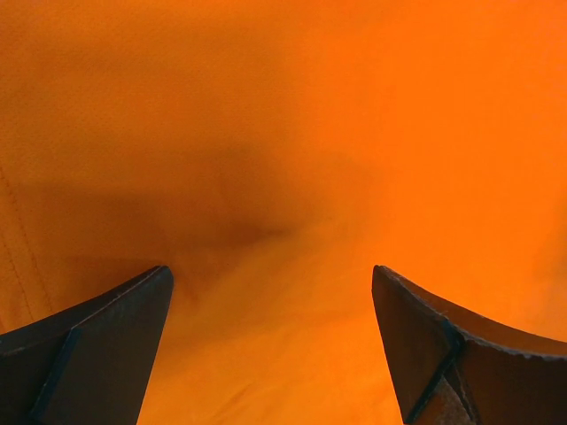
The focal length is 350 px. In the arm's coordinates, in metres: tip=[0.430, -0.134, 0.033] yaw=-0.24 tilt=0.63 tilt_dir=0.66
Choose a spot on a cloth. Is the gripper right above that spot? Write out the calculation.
Cloth: pixel (270, 150)
Going straight down, the gripper lands at: (254, 253)
Gap right in the picture ≈ 0.008 m
Gap up in the picture ≈ 0.049 m
Picture right, in the arm's axes = (cos(yaw), sin(yaw)) = (cos(-0.24), sin(-0.24)) = (0.971, -0.238)
Picture up, in the arm's axes = (-sin(yaw), cos(yaw)) = (0.238, 0.971)
Move = gap right * picture right + gap up * picture up = 0.008 * (0.971, -0.238) + 0.049 * (0.238, 0.971) = (0.019, 0.046) m
Goal = tip + move = (0.430, -0.134) + (0.019, 0.046) = (0.449, -0.088) m
Length of the move = sqrt(0.019^2 + 0.046^2) = 0.050 m
Lined up (within 0.02 m)? 0.050 >= 0.02, so no
